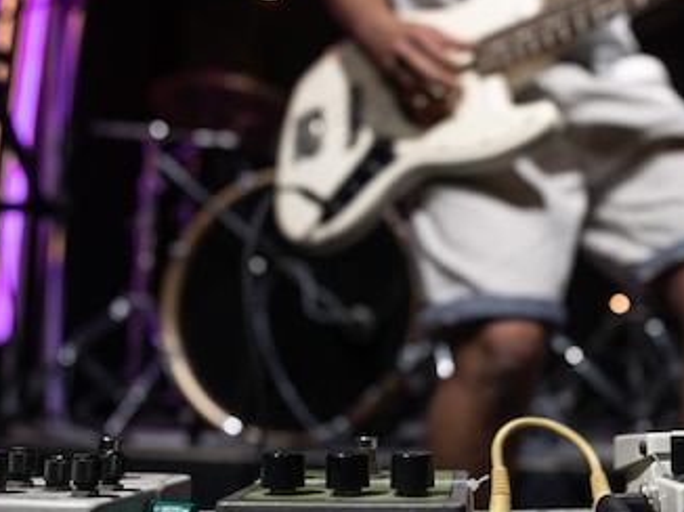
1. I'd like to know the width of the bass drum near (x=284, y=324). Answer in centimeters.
Best guess: 53.3 cm.
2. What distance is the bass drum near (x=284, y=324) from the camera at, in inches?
The depth is 89.2 in.
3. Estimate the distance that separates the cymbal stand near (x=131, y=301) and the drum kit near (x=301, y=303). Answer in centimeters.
About 45.5 cm, straight-line.
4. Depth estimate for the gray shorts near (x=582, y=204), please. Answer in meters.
The gray shorts near (x=582, y=204) sits about 1.327 m away.
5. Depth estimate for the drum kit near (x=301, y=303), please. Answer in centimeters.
227.4 cm, roughly.
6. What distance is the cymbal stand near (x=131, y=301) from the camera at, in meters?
Somewhere near 2.491 m.
